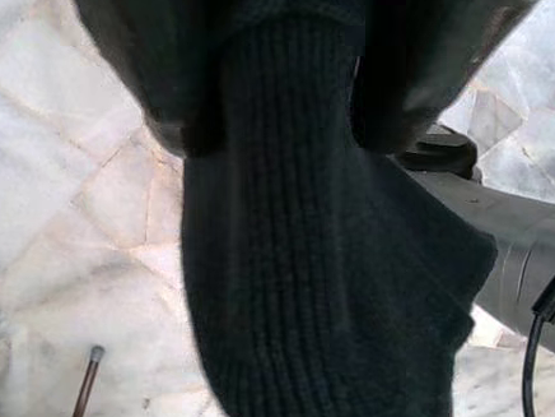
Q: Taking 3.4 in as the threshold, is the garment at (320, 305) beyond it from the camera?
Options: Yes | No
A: No
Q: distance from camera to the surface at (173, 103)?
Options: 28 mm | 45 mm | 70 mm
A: 70 mm
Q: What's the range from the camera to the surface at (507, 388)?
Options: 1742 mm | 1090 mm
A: 1090 mm
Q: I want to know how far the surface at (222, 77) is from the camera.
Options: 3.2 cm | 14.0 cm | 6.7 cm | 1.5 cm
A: 6.7 cm
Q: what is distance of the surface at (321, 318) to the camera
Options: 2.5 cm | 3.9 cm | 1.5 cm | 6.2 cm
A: 6.2 cm
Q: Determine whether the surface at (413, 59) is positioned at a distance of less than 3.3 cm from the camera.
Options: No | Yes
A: No
